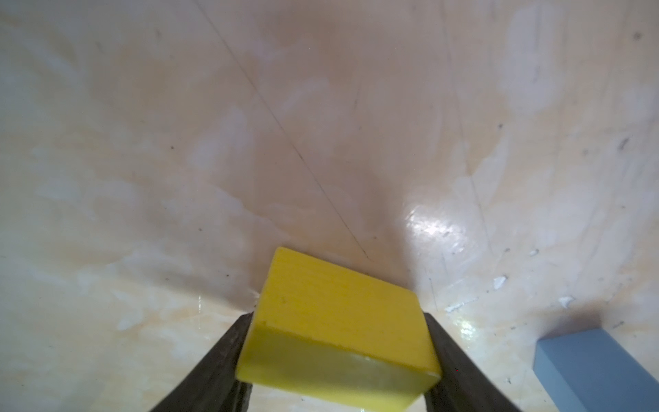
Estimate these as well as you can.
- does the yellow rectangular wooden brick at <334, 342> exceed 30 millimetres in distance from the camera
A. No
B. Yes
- B.
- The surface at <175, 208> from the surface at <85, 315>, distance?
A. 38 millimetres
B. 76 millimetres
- B.
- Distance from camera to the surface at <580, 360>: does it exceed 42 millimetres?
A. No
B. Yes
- B.
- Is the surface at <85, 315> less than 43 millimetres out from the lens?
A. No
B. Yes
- A.
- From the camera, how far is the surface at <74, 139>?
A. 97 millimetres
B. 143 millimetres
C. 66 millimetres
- C.
